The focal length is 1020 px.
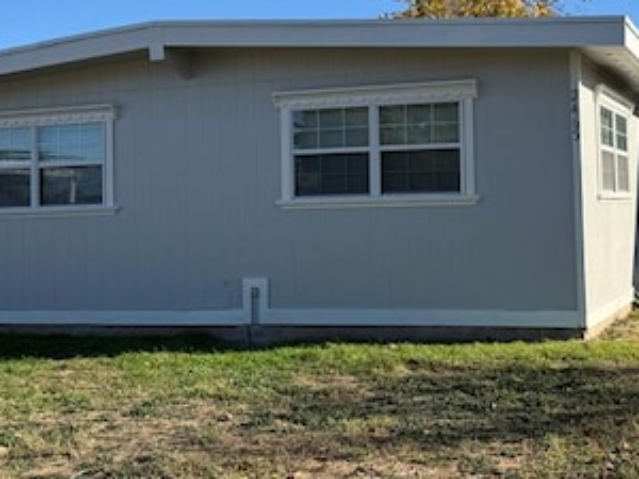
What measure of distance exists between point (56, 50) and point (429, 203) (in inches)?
168

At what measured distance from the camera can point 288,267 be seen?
10.4 meters

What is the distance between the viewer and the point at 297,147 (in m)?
10.2

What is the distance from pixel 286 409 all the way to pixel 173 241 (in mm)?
4292

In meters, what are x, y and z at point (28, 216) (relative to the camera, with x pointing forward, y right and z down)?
(11.83, -3.17, -0.28)

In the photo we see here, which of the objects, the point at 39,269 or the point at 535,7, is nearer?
the point at 39,269

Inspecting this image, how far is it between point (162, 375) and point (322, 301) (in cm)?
209

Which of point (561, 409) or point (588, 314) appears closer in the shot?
point (561, 409)

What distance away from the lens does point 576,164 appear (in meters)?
8.97

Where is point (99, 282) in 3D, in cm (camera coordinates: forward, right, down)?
(1146, -233, 44)

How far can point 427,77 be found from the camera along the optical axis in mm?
9539

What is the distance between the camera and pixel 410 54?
31.5ft

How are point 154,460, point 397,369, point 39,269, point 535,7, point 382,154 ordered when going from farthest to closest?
1. point 535,7
2. point 39,269
3. point 382,154
4. point 397,369
5. point 154,460

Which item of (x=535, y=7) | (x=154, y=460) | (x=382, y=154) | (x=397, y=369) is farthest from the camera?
(x=535, y=7)

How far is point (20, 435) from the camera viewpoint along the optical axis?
6798mm

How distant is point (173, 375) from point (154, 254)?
266 cm

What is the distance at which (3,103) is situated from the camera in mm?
11980

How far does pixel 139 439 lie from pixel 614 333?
4.90 m

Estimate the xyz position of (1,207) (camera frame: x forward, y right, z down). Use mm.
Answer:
(12088, -3540, -384)

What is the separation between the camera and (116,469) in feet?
19.0

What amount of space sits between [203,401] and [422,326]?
2.88 m

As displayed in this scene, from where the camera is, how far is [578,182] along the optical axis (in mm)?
8964
